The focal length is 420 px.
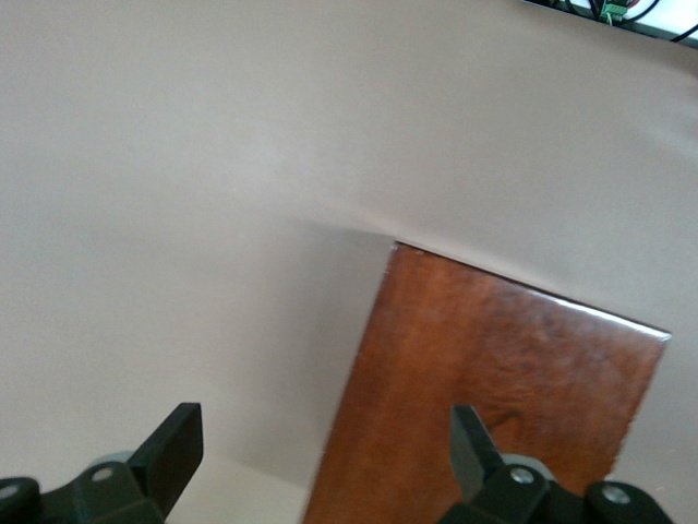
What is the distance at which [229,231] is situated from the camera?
625 millimetres

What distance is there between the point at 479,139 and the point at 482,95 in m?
0.059

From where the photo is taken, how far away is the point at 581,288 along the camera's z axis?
577 mm

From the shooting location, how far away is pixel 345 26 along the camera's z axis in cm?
58.3

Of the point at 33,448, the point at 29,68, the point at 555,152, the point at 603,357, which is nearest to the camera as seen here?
the point at 603,357

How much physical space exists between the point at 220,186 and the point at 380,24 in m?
0.319

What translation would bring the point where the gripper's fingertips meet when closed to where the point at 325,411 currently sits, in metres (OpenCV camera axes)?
(-0.030, 0.153, 0.467)

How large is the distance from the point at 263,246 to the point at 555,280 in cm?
41.6

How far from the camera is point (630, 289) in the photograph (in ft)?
1.874

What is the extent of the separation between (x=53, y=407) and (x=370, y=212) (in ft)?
1.971

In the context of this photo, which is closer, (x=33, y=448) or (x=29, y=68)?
(x=29, y=68)

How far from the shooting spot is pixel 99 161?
0.638 m

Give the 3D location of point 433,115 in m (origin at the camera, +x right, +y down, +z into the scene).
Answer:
(0.112, -0.208, 0.580)

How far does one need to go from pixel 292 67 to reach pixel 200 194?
228mm

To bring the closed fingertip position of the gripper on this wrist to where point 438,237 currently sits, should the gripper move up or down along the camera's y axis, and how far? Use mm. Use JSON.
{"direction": "up", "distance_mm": 103}

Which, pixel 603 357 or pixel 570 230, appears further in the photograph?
pixel 570 230

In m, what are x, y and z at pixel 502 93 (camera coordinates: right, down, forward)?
(0.203, -0.235, 0.569)

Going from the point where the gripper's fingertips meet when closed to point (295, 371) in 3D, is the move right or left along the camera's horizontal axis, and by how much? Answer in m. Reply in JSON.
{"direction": "left", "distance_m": 0.075}

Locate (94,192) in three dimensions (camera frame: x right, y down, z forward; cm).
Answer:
(-39.6, -11.4, 64.3)

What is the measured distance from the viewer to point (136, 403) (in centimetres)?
66.4

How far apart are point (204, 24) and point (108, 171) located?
26.0 centimetres

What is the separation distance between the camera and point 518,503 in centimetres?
9.4

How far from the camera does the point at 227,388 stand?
2.117 feet

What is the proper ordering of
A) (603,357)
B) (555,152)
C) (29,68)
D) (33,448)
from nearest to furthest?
(603,357) → (555,152) → (29,68) → (33,448)

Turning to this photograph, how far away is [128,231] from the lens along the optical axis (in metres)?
0.642

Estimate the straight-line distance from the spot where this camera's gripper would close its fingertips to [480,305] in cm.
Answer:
25.6
